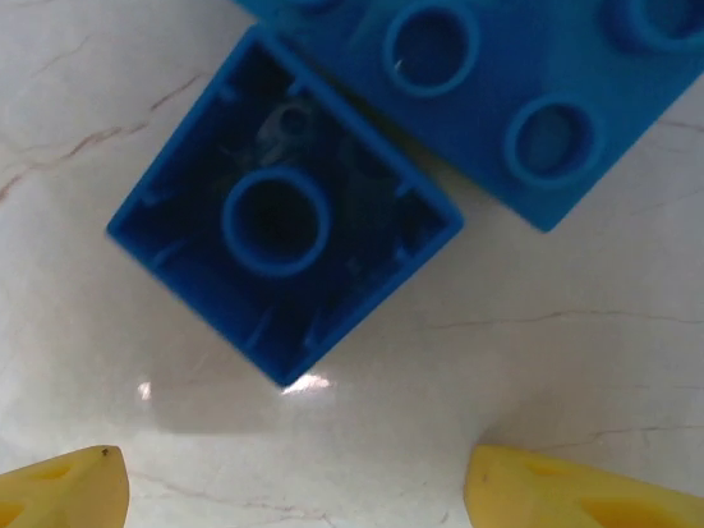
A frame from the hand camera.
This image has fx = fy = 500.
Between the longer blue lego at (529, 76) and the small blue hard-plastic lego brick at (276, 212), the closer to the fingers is the small blue hard-plastic lego brick.
